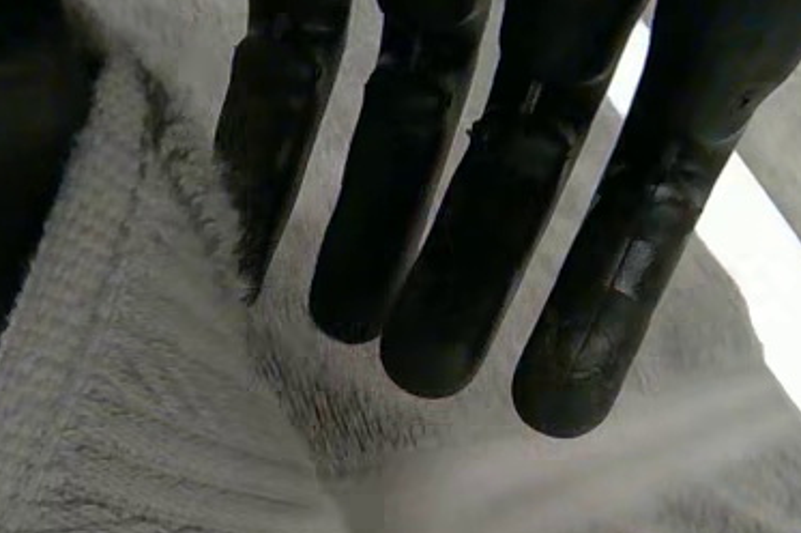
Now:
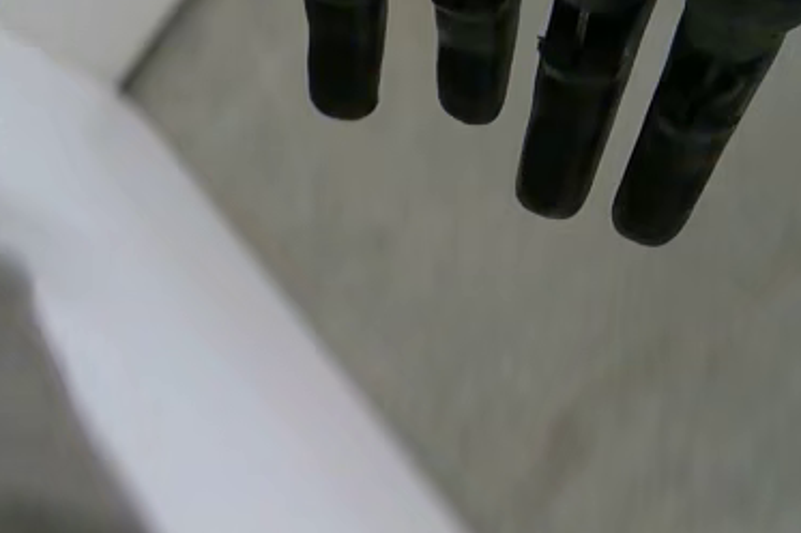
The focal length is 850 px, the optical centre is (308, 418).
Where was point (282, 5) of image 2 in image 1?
out of view
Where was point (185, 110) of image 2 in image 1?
out of view
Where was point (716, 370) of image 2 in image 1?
out of view
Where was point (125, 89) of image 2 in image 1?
out of view
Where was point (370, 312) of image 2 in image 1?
out of view
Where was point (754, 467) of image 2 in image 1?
out of view
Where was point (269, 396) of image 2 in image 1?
out of view
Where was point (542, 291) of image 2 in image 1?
out of view
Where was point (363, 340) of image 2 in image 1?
out of view
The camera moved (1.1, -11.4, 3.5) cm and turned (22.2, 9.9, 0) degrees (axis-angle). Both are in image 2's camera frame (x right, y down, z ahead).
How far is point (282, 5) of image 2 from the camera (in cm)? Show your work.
Same point in image 1: out of view, so can't triangulate
Depth ≈ 80.8 cm
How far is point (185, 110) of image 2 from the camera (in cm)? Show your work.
Same point in image 1: out of view, so can't triangulate
Depth ≈ 86.0 cm
